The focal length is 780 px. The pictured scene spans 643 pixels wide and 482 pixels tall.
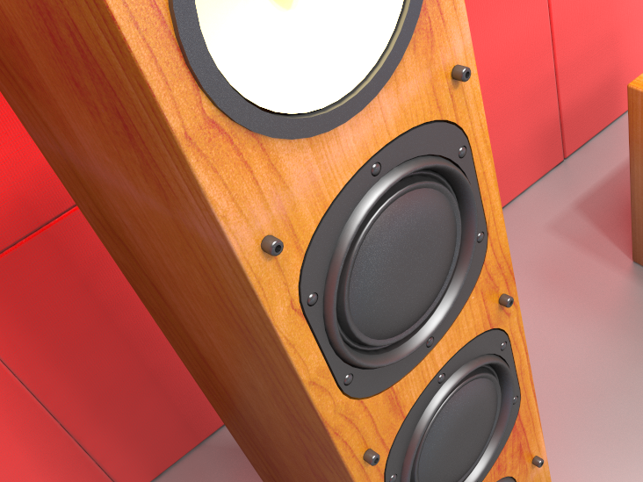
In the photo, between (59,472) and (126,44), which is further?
(59,472)

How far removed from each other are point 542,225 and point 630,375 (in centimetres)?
35

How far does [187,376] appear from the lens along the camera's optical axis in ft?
3.94

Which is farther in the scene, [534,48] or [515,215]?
[515,215]

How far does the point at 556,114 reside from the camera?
143 centimetres

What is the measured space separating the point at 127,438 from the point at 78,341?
21cm

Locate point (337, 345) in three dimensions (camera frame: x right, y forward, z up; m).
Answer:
(0.01, 0.48, -0.06)

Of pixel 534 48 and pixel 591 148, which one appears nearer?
pixel 534 48

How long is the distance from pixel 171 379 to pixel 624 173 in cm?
90

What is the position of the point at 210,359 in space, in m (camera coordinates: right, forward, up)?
(-0.09, 0.62, -0.09)

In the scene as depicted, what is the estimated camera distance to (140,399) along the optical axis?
1.17 metres

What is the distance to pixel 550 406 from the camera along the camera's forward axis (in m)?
1.15

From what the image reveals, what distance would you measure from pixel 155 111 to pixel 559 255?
1.12m

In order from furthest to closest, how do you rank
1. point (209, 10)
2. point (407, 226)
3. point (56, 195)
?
point (56, 195) > point (407, 226) > point (209, 10)

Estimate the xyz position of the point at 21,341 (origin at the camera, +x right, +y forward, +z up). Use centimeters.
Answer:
(-38, 101, -13)

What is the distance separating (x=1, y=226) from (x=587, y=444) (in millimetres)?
825

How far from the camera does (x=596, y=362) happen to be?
1179mm

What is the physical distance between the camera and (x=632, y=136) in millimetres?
1108

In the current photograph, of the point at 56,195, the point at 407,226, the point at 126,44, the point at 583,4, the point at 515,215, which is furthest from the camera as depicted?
the point at 515,215

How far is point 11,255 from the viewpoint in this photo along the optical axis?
0.95m

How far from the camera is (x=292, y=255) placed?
426 millimetres

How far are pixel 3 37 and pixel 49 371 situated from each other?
0.71 m

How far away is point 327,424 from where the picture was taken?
0.50 m
